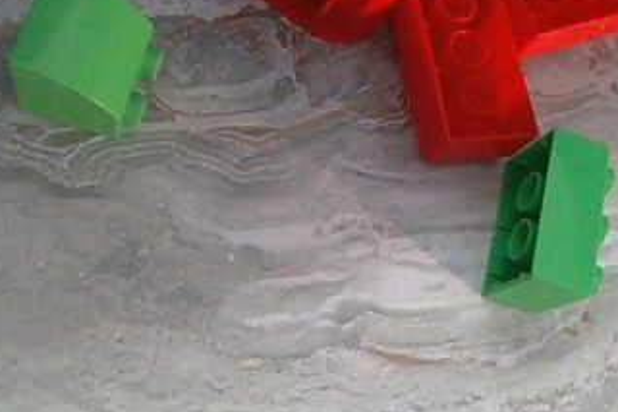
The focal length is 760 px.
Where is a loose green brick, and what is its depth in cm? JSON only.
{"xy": [545, 217], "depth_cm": 21.5}
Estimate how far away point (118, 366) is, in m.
0.201
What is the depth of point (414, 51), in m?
0.237
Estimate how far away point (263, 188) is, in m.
0.228
